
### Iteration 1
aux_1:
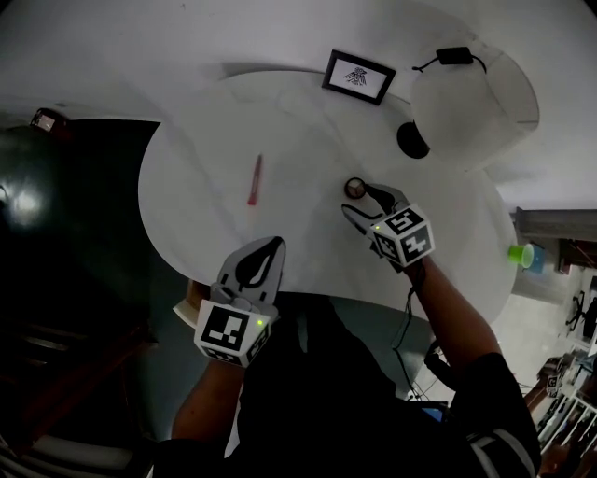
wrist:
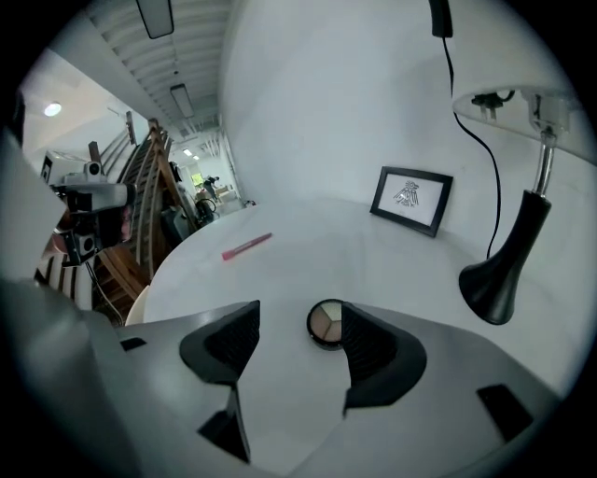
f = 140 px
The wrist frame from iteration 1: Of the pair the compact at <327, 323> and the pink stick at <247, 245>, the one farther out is the pink stick.
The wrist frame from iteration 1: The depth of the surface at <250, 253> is 10.8 inches.

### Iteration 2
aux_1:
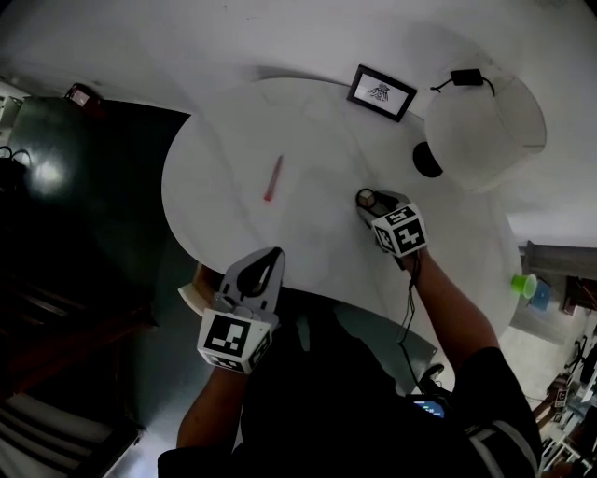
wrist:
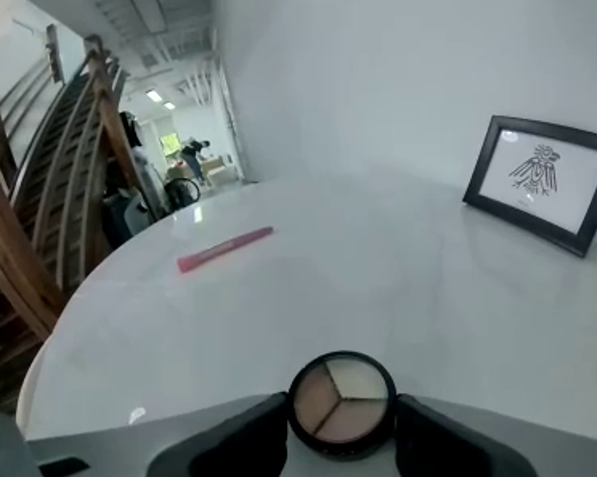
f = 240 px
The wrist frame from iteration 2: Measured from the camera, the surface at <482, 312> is 4.9 inches away.
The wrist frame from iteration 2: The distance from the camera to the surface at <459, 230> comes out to 8.4 inches.
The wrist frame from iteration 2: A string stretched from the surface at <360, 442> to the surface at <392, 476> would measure 0.9 inches.
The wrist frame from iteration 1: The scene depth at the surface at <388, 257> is 7.6 inches.
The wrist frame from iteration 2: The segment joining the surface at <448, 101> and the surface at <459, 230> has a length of 7.8 inches.
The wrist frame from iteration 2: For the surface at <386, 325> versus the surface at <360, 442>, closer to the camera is the surface at <360, 442>.
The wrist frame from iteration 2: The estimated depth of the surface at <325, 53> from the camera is 21.9 inches.
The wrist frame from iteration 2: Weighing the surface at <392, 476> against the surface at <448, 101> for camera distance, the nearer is the surface at <392, 476>.
